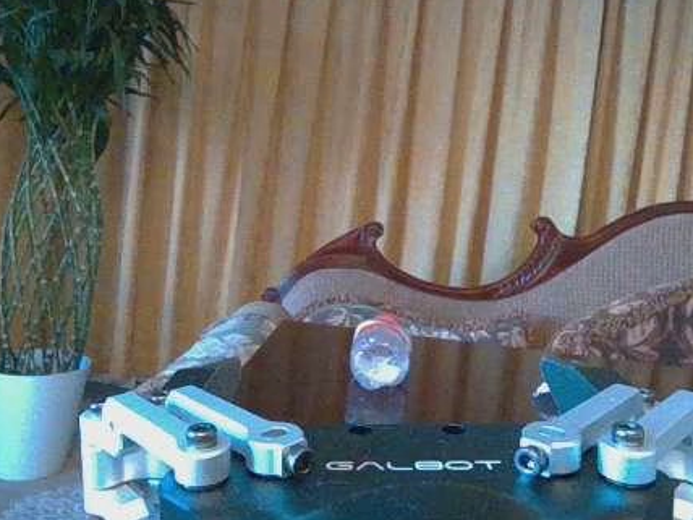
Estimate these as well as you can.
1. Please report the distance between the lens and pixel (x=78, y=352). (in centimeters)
Approx. 214.6 centimeters.
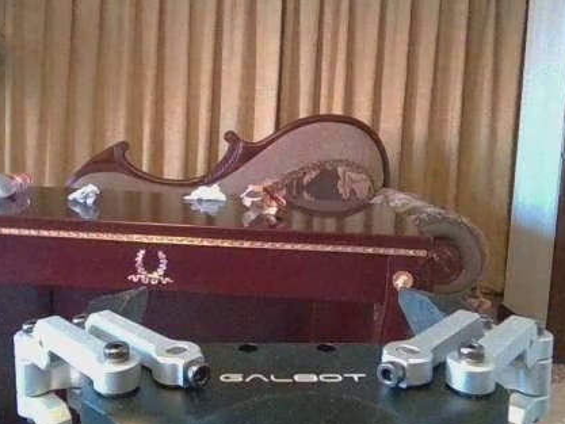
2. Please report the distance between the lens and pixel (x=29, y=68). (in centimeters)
Approx. 310.8 centimeters.
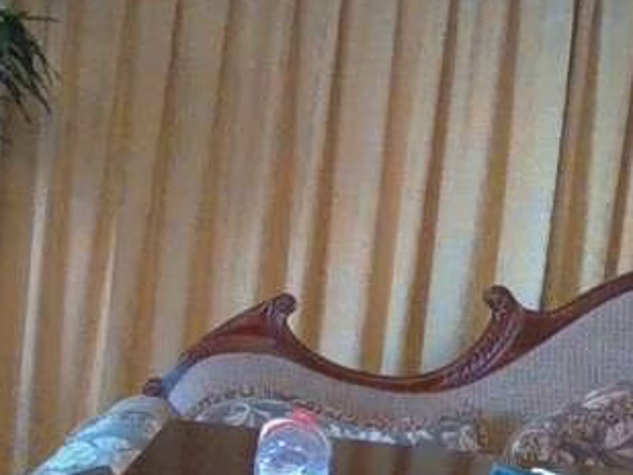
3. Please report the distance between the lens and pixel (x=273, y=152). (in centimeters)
Approx. 266.6 centimeters.
